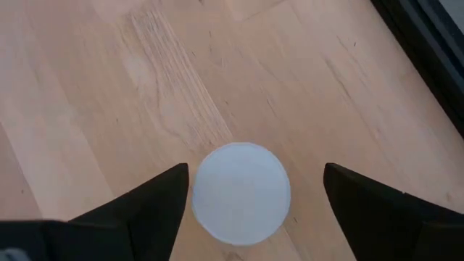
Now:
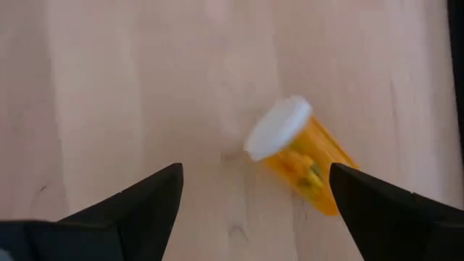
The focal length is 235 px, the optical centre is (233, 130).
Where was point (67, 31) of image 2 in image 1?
[29, 143]
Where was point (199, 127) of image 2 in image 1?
hidden
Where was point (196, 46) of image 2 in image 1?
[134, 108]
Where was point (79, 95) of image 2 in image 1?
[55, 190]
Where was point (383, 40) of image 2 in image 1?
[304, 24]
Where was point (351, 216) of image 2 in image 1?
on the gripper
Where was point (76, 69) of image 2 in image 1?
[46, 170]
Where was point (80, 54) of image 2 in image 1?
[45, 156]
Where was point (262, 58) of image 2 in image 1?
[196, 92]
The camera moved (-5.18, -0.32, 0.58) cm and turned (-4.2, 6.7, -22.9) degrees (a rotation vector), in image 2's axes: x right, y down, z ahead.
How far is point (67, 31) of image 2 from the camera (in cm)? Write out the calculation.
Match in image 1: (29, 143)
Lens distortion: small
Without the rotation = (29, 143) rotated by (4.2, -6.7, 22.9) degrees = (-11, 30)
Parallax in x = -11 − 67 = -78 px
Pixels from centre = -11 − 233 = -244 px
Depth = (focal length × move right − pixels from centre × move ahead) ÷ parallax = (235 × (-5.18) − (-244) × 0.58) ÷ (-78) = (-1217.3 − (-141.52)) ÷ (-78) = -1075.78 ÷ (-78) = 13.8 cm
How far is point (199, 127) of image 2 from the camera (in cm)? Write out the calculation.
Match in image 1: hidden, so can't triangulate
Depth by eye ≈ 15.2 cm
